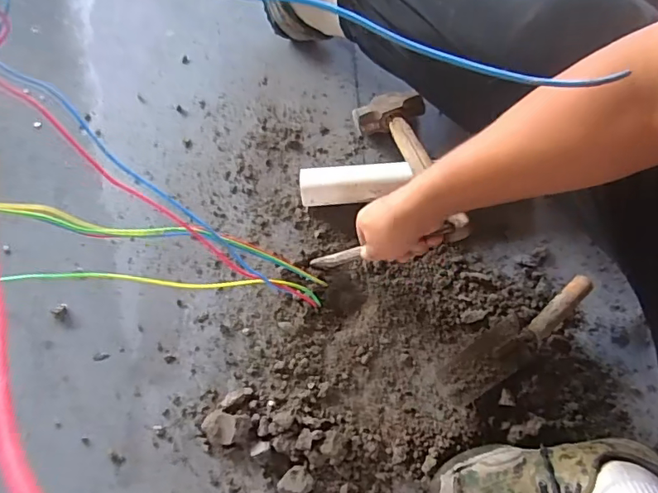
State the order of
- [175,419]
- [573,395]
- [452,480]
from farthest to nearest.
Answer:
1. [175,419]
2. [573,395]
3. [452,480]

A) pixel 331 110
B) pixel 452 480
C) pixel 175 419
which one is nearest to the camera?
pixel 452 480

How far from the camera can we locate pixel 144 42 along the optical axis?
2.562ft

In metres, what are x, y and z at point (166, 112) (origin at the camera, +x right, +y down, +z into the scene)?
(-0.237, -0.201, 0.755)

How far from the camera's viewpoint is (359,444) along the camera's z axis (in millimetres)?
598

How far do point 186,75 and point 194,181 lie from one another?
0.569 feet

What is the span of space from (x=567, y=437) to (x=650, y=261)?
0.808 ft

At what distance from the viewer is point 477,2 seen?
473 mm

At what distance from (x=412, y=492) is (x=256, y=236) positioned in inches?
15.17

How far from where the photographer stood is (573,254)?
0.63 meters

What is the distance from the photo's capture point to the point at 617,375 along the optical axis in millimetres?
586

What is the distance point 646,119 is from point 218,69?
0.62 m

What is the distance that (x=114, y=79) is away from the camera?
77.5cm

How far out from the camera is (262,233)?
0.69m

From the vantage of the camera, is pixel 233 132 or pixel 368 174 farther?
pixel 233 132

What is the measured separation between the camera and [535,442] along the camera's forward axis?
1.868 feet

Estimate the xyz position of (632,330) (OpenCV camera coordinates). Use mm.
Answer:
(398, 110, 594)

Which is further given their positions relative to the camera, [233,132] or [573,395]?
[233,132]

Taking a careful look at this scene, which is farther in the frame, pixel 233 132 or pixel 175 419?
pixel 233 132

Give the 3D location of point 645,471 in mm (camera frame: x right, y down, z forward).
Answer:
(335, 239, 482)

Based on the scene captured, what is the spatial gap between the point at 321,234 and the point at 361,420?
0.814 ft

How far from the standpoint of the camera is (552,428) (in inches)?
22.72

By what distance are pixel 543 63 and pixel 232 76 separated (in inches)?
18.46
